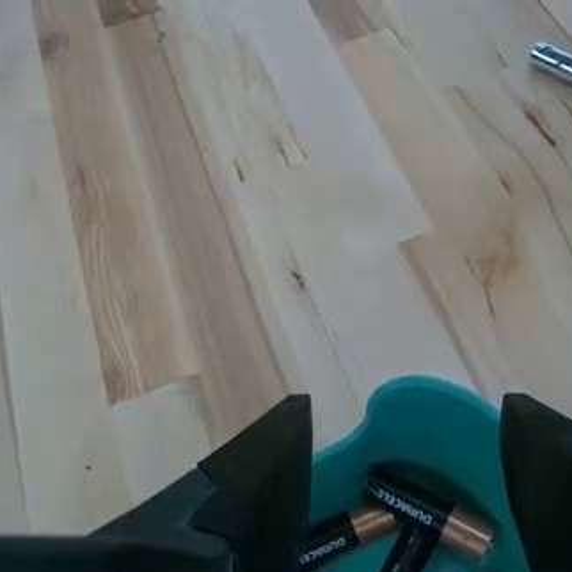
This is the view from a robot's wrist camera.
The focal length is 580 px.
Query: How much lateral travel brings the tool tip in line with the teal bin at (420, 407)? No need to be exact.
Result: 12 millimetres right
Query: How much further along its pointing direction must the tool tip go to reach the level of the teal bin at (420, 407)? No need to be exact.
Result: 66 millimetres
